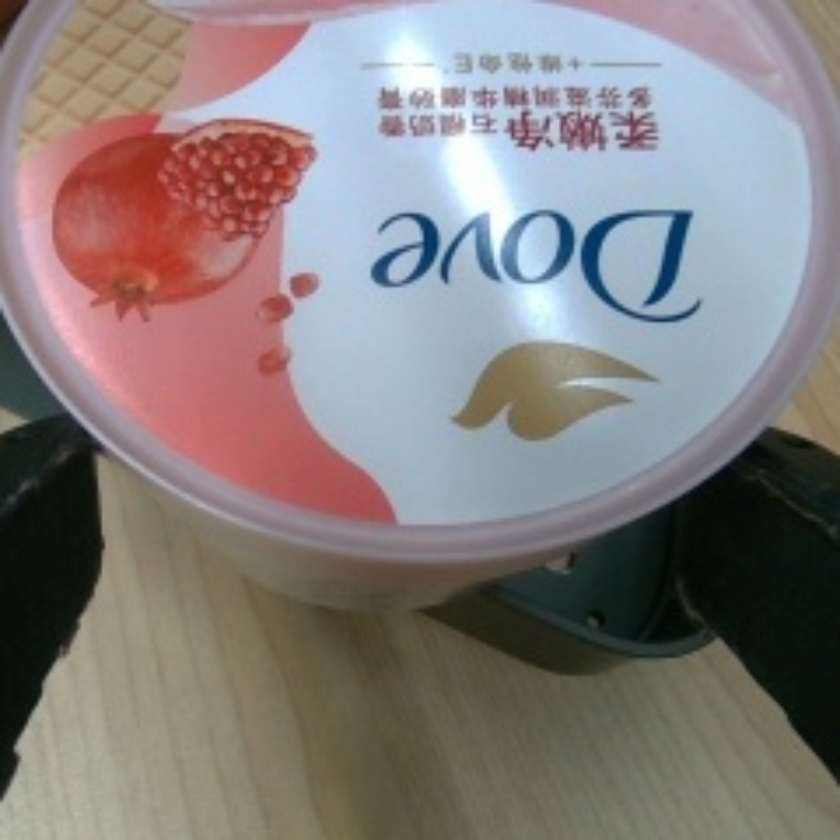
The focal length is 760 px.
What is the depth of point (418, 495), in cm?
6.2
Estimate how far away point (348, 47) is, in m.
0.073
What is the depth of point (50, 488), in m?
0.077
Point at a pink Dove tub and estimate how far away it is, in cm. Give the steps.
Location: (421, 246)
Edges: (6, 308), (839, 301)
Span in pixels = √((839 − 6)² + (308 − 301)²) = 833 px
Actual span ≈ 7.5 cm
Distance = focal length × actual span / span in pixels = 760 × 7.5 / 833 = 6.8 cm
